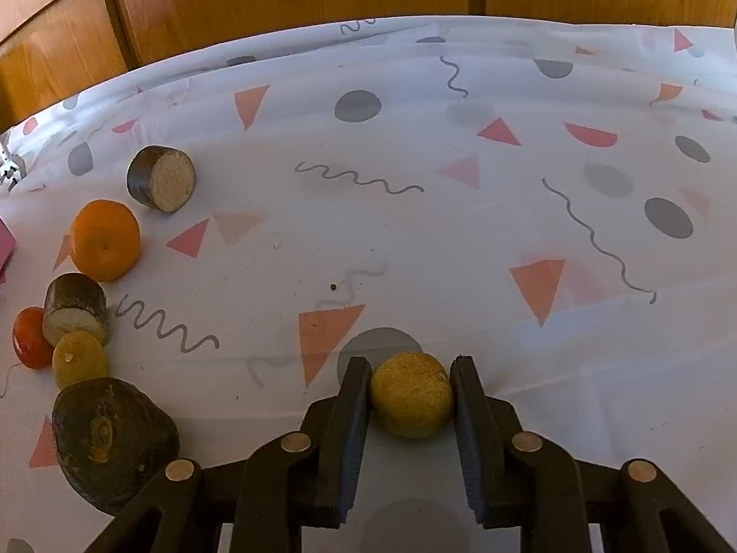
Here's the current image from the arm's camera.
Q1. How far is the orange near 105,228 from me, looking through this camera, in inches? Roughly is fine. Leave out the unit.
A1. 6

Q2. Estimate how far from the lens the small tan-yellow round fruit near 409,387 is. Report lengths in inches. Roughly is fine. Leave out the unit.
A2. 4

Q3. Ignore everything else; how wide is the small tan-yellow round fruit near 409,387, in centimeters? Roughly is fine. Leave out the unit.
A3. 2

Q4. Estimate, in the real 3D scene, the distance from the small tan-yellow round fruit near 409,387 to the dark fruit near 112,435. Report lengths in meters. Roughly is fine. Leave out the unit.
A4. 0.10

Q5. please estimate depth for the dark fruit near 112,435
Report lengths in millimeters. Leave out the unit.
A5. 85

